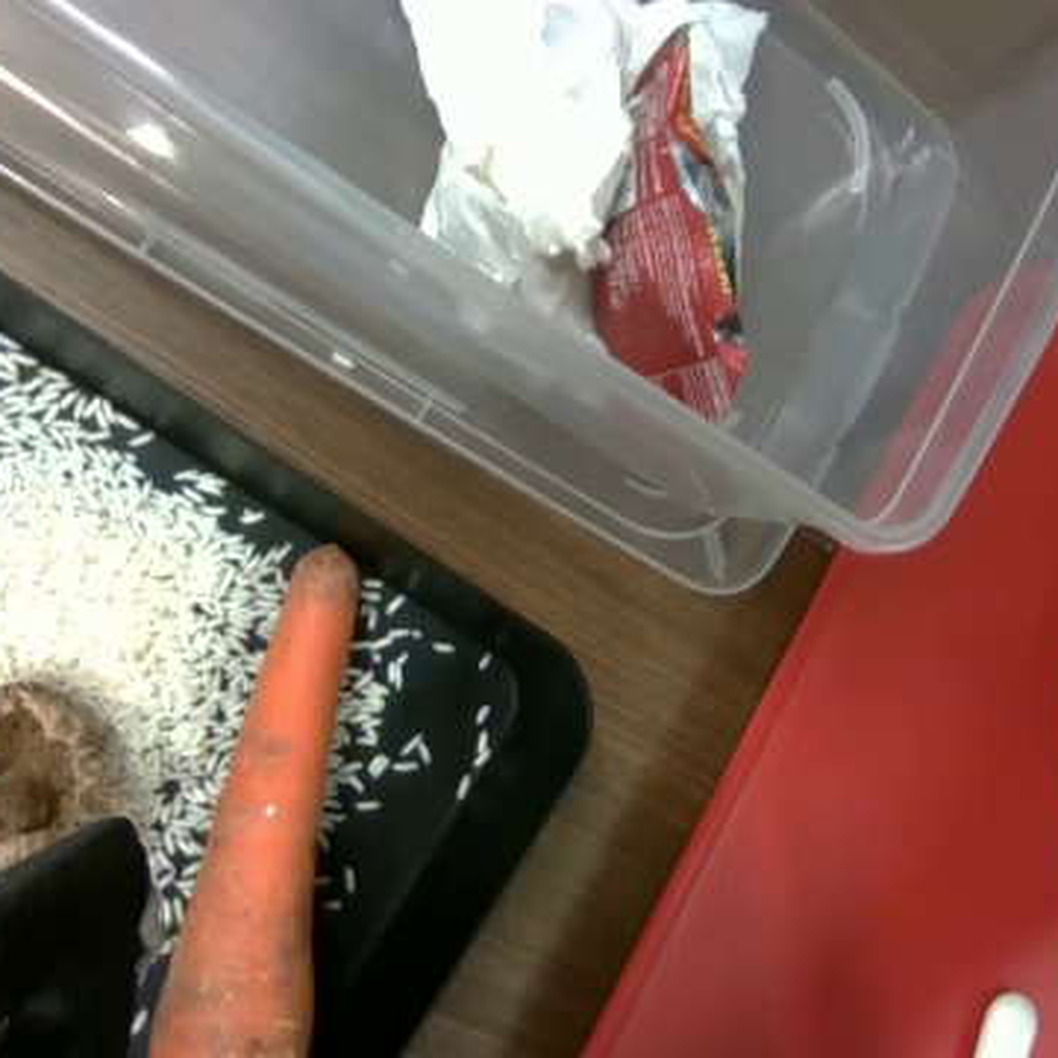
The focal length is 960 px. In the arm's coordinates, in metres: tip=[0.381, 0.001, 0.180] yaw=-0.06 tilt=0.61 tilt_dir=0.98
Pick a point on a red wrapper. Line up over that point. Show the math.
Red wrapper: at (674, 271)
Where the gripper would land: (393, 685)
Gap right in the picture: about 0.061 m
Gap up in the picture: about 0.109 m
Picture right, in the arm's axes = (cos(yaw), sin(yaw)) = (cos(-0.06), sin(-0.06)) = (0.998, -0.060)
Picture up, in the arm's axes = (-sin(yaw), cos(yaw)) = (0.060, 0.998)
Move = gap right * picture right + gap up * picture up = 0.061 * (0.998, -0.060) + 0.109 * (0.060, 0.998) = (0.067, 0.105) m
New position = tip + move = (0.381, 0.001) + (0.067, 0.105) = (0.448, 0.106) m
Length of the move = sqrt(0.067^2 + 0.105^2) = 0.125 m
Lined up before moving (within 0.02 m)? 0.125 >= 0.02, so no
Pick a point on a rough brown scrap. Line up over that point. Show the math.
Rough brown scrap: at (16, 768)
Where the gripper would land: (393, 685)
Gap right in the picture: about -0.088 m
Gap up in the picture: about -0.015 m
Picture right, in the arm's axes = (cos(yaw), sin(yaw)) = (cos(-0.06), sin(-0.06)) = (0.998, -0.060)
Picture up, in the arm's axes = (-sin(yaw), cos(yaw)) = (0.060, 0.998)
Move = gap right * picture right + gap up * picture up = -0.088 * (0.998, -0.060) + (-0.015) * (0.060, 0.998) = (-0.089, -0.010) m
New position = tip + move = (0.381, 0.001) + (-0.089, -0.010) = (0.292, -0.009) m
Length of the move = sqrt((-0.089)^2 + (-0.010)^2) = 0.090 m
Lined up before moving (within 0.02 m)? 0.090 >= 0.02, so no
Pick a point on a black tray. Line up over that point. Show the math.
Black tray: at (474, 706)
Where the gripper would land: (393, 685)
Gap right in the picture: about 0.023 m
Gap up in the picture: about -0.008 m
Picture right, in the arm's axes = (cos(yaw), sin(yaw)) = (cos(-0.06), sin(-0.06)) = (0.998, -0.060)
Picture up, in the arm's axes = (-sin(yaw), cos(yaw)) = (0.060, 0.998)
Move = gap right * picture right + gap up * picture up = 0.023 * (0.998, -0.060) + (-0.008) * (0.060, 0.998) = (0.022, -0.009) m
New position = tip + move = (0.381, 0.001) + (0.022, -0.009) = (0.403, -0.008) m
Length of the move = sqrt(0.022^2 + (-0.009)^2) = 0.024 m
Lined up before moving (within 0.02 m)? 0.024 >= 0.02, so no
